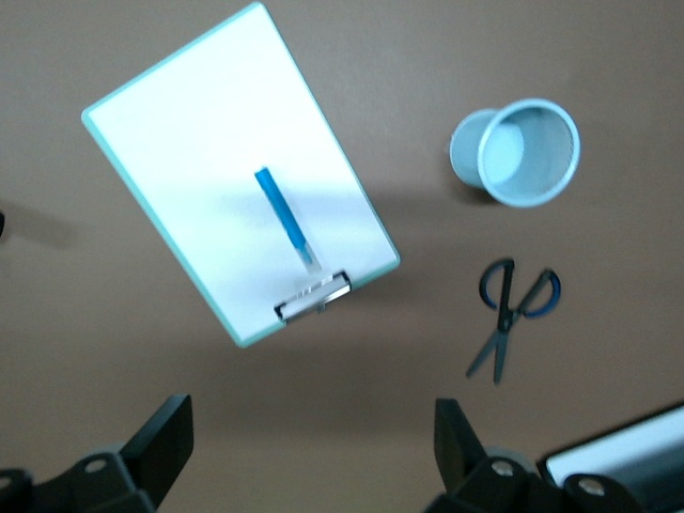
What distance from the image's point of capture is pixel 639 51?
1.397ft

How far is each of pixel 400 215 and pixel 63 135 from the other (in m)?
0.371

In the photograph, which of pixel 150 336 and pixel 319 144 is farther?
pixel 150 336

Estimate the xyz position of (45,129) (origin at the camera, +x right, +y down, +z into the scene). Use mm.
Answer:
(-315, -136, 432)

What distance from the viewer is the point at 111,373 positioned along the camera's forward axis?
50.9 centimetres

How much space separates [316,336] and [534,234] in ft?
0.926

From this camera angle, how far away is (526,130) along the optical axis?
16.69 inches

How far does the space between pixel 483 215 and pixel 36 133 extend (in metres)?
0.491

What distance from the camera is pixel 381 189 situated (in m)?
0.458

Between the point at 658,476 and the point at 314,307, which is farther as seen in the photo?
the point at 658,476

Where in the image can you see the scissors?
[510,313]

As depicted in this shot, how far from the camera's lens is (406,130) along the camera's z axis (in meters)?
0.442

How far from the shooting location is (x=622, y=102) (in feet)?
1.439

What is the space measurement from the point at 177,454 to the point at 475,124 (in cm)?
37.4

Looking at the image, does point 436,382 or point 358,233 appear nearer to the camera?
point 358,233

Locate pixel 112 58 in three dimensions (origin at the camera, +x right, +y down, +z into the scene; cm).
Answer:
(-23.5, -20.3, 41.5)

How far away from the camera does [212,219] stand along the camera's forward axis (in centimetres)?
46.0

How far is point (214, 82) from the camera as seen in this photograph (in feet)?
1.387
